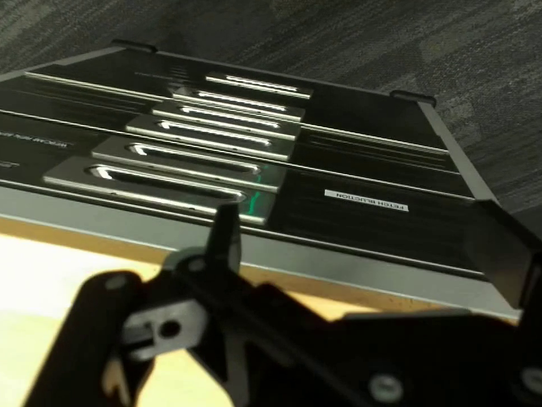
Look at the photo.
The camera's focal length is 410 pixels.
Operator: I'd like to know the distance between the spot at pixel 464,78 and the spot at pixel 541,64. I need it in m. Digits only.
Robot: 0.197
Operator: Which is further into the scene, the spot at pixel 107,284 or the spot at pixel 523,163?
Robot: spot at pixel 523,163
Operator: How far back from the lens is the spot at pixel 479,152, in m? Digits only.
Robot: 1.209
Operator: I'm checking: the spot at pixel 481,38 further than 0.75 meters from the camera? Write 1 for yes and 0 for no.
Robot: 1
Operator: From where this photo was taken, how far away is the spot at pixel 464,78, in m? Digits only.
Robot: 1.125
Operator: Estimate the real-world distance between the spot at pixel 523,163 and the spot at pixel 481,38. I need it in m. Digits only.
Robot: 0.394
